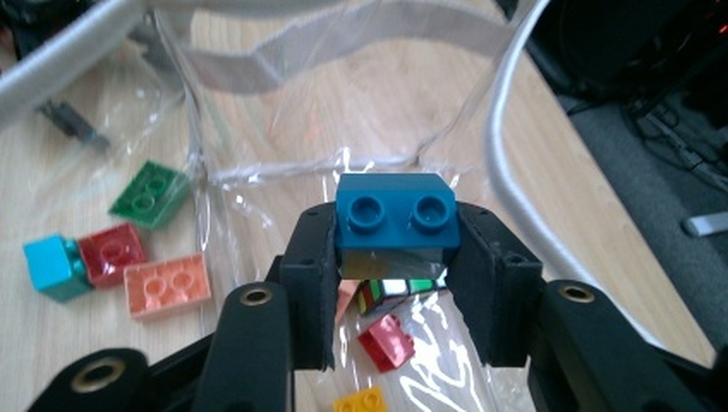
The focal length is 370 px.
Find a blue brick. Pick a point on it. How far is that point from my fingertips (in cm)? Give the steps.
Where the fingertips would meet: pixel (393, 234), depth ≈ 11.2 cm
Blue brick: pixel (57, 268), depth ≈ 21.7 cm
Ahead = object depth − fingertip depth = 21.7 − 11.2 = 10.5 cm
Right of the fingertips ≈ -18.8 cm
Down from the fingertips ≈ 2.8 cm
Distance = √(ahead² + right² + down²) = √(10.5² + (-18.8)² + 2.8²) = 21.7 cm
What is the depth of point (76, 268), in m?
0.223
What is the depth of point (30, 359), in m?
0.220
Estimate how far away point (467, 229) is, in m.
0.085
